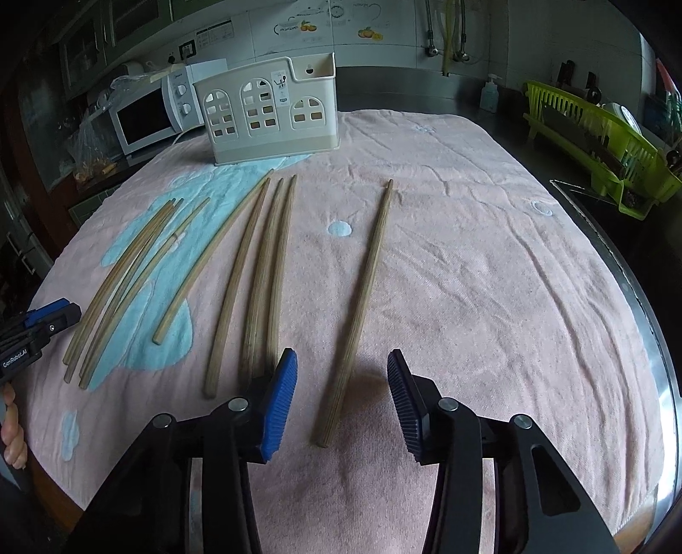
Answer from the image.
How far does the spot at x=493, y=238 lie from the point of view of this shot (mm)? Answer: Around 191 mm.
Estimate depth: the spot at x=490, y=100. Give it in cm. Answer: Around 66.2 cm.
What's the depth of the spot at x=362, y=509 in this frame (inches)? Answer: Around 3.4 in.
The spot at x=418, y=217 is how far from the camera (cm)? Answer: Around 21.1 cm.
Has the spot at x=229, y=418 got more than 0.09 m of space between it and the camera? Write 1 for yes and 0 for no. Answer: 0
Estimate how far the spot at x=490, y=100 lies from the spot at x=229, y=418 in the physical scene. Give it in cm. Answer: Around 112.0 cm.
